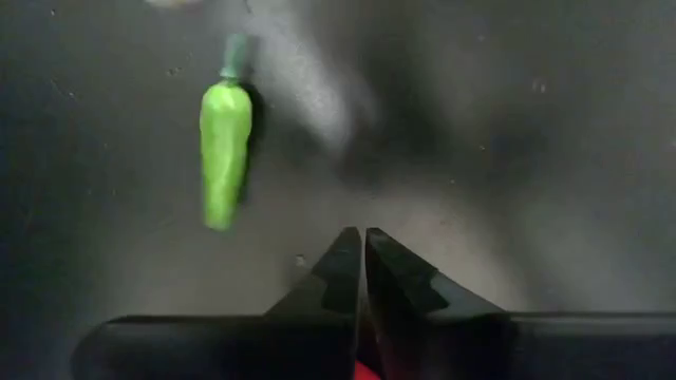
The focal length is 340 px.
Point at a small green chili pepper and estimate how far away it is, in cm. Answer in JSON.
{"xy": [225, 148], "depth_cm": 11.8}
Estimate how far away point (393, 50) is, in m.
0.11
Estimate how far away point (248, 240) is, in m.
0.14
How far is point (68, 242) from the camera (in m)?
0.16
